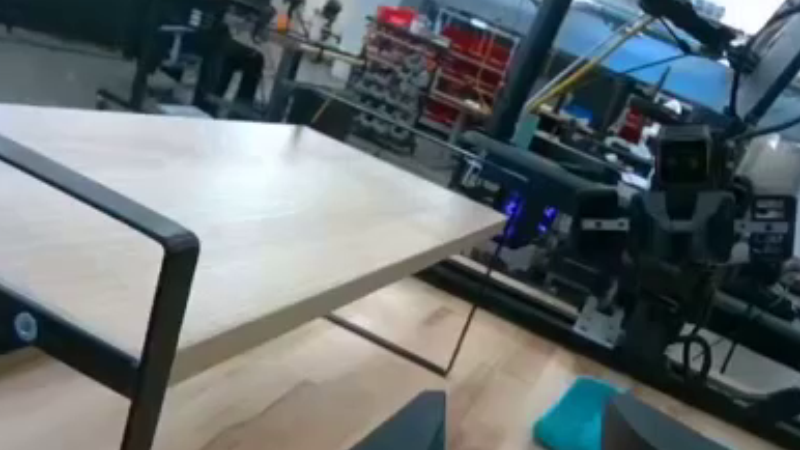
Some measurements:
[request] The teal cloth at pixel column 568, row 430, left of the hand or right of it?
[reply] right
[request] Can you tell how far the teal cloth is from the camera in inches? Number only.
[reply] 20.3
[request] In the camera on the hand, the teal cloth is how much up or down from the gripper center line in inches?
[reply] 8.4 down
